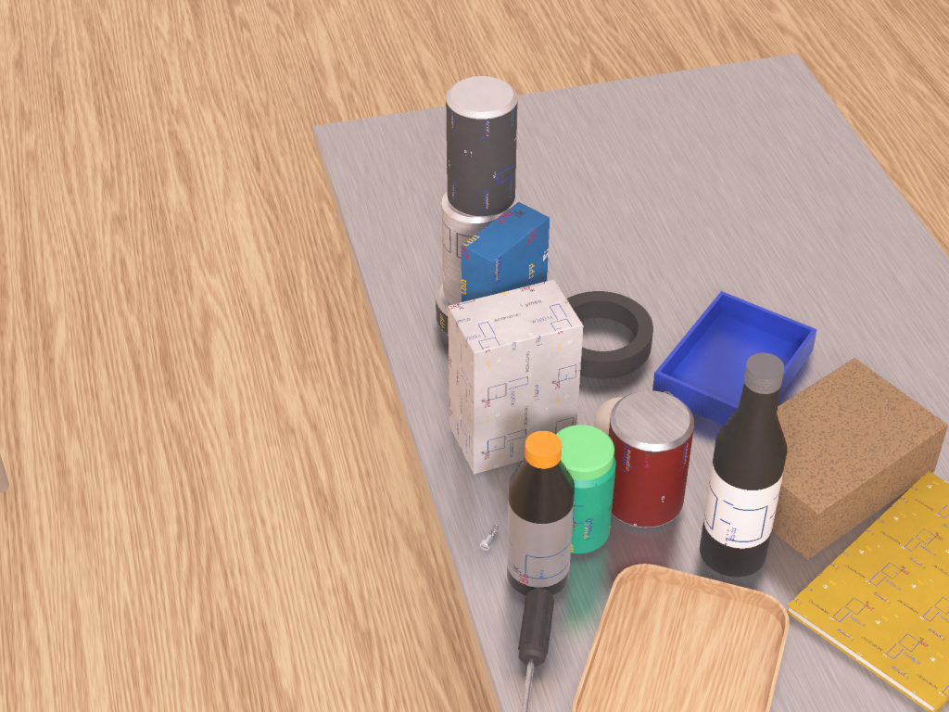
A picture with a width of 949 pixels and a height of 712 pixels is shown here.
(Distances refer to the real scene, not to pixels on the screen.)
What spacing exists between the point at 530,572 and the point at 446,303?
35.5 centimetres

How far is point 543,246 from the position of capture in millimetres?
1513

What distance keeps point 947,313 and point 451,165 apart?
0.56 meters

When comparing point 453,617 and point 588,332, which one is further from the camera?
point 453,617

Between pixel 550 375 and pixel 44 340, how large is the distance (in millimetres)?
1419

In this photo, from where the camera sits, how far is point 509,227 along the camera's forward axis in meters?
1.49

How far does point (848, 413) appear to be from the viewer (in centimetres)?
147.3

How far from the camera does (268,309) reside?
8.836 feet

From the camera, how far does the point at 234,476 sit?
95.19 inches

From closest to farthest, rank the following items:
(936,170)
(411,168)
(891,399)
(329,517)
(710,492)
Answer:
(710,492) → (891,399) → (411,168) → (329,517) → (936,170)

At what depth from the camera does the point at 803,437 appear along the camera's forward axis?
57.10 inches

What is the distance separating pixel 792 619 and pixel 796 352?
0.31 m

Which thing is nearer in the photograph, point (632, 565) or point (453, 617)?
point (632, 565)

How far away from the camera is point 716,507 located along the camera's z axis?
1370 mm

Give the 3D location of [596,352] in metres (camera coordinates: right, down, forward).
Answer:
(0.121, -0.003, 1.589)

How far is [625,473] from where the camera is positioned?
4.635ft

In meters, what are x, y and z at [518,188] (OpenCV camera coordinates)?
(0.050, -0.191, 1.821)

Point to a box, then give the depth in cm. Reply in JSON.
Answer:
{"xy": [849, 454], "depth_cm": 143.5}
